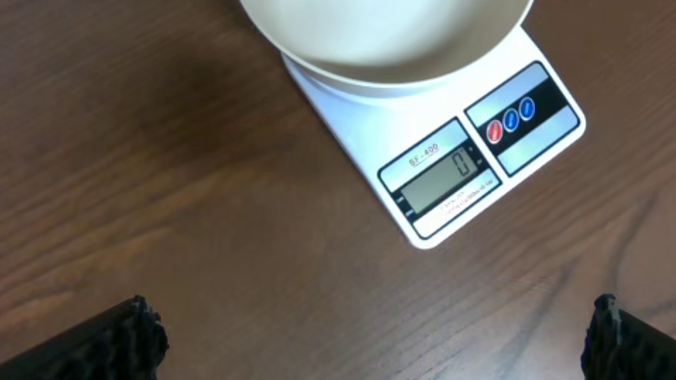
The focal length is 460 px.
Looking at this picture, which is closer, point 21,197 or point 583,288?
point 583,288

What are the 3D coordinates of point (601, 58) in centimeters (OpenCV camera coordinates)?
(20.0, -9.9, 32.6)

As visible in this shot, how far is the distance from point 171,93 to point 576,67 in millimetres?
297

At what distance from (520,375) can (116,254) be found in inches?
10.89

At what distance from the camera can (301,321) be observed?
30.6cm

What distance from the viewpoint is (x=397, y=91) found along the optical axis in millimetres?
228

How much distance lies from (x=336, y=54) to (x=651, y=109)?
238mm

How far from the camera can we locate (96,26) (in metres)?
0.340

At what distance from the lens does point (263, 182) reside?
32.0 cm

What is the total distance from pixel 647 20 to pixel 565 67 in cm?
8.1

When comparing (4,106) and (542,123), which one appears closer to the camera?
(542,123)

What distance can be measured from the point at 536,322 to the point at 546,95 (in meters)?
0.155

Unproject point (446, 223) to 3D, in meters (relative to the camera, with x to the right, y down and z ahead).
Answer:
(0.072, 0.022, 0.297)

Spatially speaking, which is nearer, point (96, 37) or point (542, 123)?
point (542, 123)

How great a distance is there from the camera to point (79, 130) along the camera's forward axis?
1.079ft

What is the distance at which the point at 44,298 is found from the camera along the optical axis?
1.026ft

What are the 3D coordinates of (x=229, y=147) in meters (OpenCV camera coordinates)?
(-0.074, -0.030, 0.324)

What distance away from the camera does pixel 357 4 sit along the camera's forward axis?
0.296 m

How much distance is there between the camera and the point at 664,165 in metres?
0.313

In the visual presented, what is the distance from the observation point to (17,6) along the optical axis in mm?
344

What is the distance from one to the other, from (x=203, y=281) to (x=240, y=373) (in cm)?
6.3
